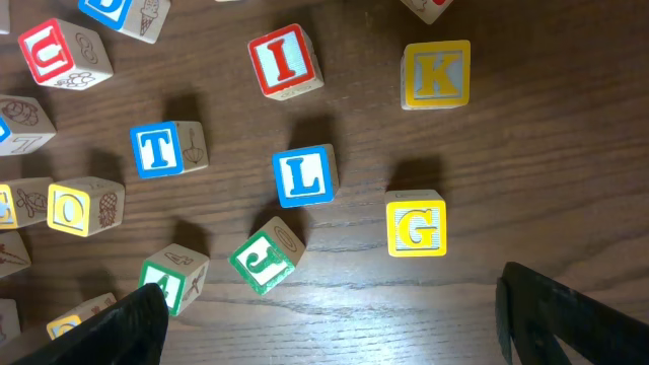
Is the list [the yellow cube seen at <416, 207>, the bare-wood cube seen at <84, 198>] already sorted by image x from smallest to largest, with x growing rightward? no
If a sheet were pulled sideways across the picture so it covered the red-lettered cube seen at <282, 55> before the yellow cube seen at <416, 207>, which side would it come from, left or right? left
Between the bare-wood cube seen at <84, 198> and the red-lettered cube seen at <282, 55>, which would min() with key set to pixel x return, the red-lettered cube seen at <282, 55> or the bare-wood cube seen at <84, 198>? the bare-wood cube
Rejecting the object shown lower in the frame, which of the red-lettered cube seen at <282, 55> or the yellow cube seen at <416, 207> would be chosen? the red-lettered cube
